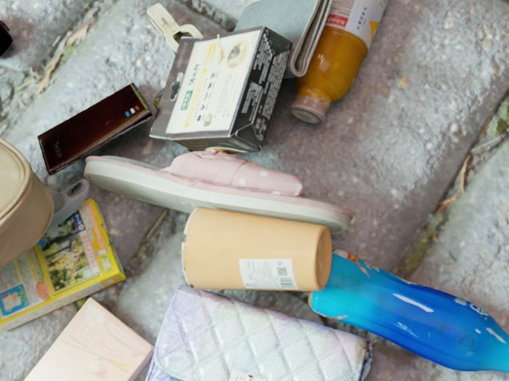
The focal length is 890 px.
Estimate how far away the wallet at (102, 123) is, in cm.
93.1
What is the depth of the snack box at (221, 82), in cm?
87.1
